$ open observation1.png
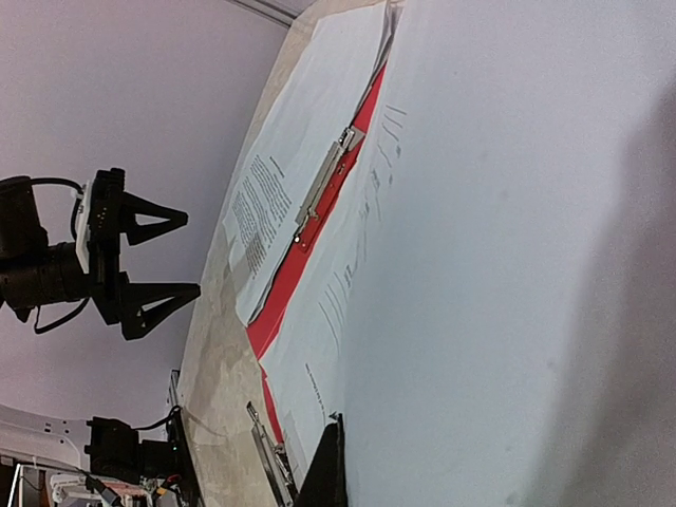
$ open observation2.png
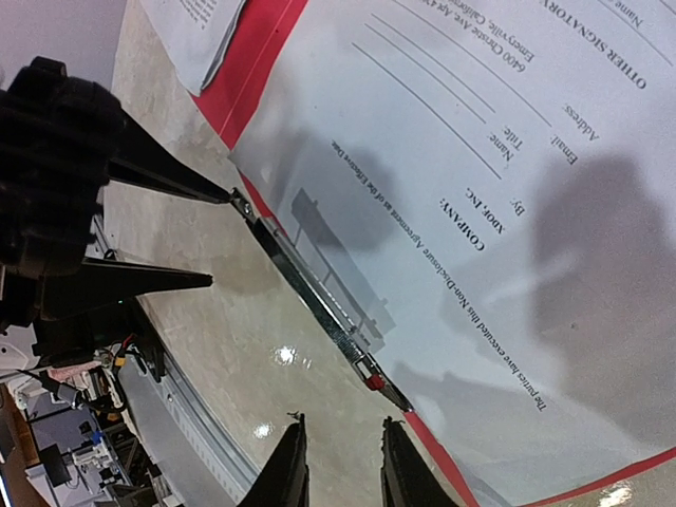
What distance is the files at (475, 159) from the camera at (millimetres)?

101

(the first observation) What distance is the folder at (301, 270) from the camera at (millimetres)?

261

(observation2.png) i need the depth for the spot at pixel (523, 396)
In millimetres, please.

104

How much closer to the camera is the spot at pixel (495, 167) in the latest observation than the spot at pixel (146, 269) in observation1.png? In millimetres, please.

482

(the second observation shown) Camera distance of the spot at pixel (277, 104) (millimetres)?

148

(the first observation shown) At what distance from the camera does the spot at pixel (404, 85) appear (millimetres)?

192

